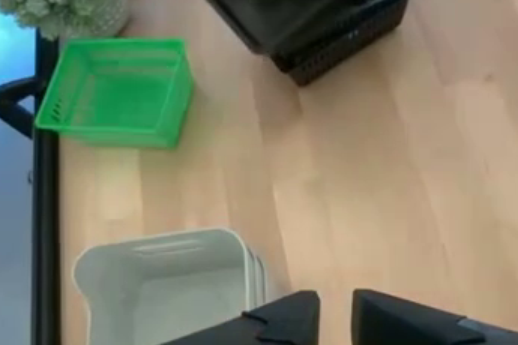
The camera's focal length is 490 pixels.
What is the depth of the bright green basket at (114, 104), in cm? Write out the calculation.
Real size ≈ 15.9 cm
Edge pixels: (48, 87), (189, 94)
Size in pixels = √((189 − 48)² + (94 − 87)²) = 141 px
Depth = focal length × real size / size in pixels = 490 × 15.9 / 141 = 55.3 cm
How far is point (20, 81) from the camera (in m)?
0.59
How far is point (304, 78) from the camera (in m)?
0.52
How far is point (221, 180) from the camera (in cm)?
52.0
